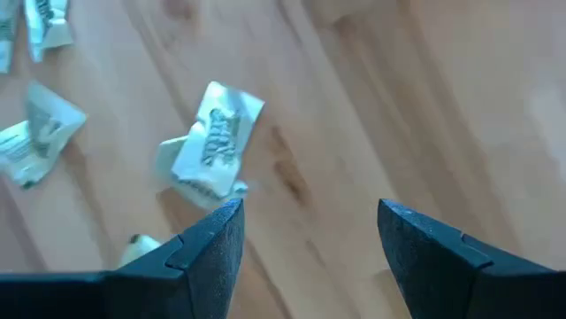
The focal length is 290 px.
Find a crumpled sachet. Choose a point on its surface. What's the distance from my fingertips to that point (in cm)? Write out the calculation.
Where the fingertips would meet: at (315, 209), depth ~ 10.9 cm
Crumpled sachet: at (213, 146), depth ~ 16.4 cm
Forward = object depth - fingertip depth = 16.4 - 10.9 = 5.5 cm
Right of the fingertips ~ -5.3 cm
Down from the fingertips ~ -2.7 cm
Straight-line distance = sqrt(forward**2 + right**2 + down**2) = sqrt(5.5**2 + (-5.3)**2 + (-2.7)**2) = 8.1 cm
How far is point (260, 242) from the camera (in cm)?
17.4
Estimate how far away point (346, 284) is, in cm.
17.1
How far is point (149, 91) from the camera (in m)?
0.175
